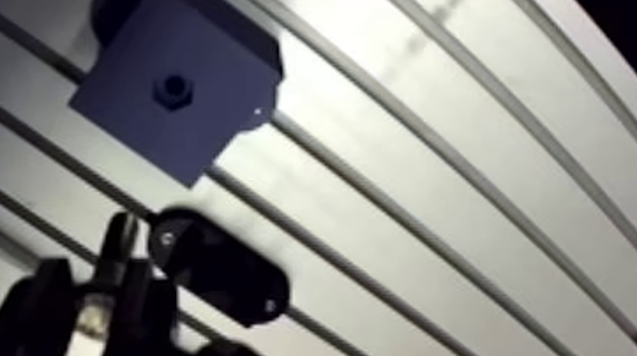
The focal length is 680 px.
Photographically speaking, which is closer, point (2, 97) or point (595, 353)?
point (2, 97)

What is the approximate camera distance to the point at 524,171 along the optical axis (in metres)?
0.421

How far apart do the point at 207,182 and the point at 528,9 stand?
0.222m

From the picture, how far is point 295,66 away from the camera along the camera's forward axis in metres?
0.380

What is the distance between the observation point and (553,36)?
39.1 centimetres

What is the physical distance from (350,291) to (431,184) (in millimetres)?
93

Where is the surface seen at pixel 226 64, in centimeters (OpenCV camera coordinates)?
(-4.1, -5.2, 30.6)

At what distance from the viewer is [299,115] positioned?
39.3 cm

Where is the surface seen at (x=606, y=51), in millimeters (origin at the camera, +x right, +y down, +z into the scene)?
(181, -79, 391)

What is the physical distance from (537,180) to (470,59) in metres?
0.093

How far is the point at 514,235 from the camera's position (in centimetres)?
44.1

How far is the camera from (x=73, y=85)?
0.372 metres

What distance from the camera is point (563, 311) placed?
474mm

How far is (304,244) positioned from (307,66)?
0.117 metres

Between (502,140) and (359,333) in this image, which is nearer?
(502,140)

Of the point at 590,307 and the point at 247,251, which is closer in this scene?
the point at 247,251

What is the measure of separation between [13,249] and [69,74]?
128 millimetres

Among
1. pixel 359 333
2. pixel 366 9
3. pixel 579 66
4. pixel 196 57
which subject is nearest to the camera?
pixel 196 57

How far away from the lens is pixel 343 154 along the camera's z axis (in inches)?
15.94

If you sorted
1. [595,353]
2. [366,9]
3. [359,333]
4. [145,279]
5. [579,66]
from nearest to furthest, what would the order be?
[145,279], [366,9], [579,66], [359,333], [595,353]

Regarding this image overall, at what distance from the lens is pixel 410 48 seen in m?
0.382

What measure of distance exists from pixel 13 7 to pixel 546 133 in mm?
333

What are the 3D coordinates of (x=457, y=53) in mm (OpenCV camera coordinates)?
(84, -74, 394)
